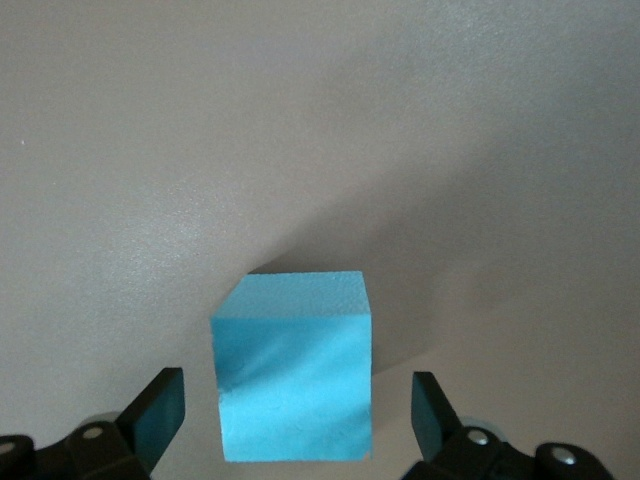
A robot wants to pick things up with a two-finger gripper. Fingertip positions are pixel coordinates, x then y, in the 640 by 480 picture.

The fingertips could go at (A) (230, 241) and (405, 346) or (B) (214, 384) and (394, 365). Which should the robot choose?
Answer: B

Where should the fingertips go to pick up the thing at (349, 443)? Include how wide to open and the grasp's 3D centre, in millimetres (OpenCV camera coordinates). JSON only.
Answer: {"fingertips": [[211, 355], [391, 353]], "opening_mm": 82, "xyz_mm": [-10, 50, 175]}

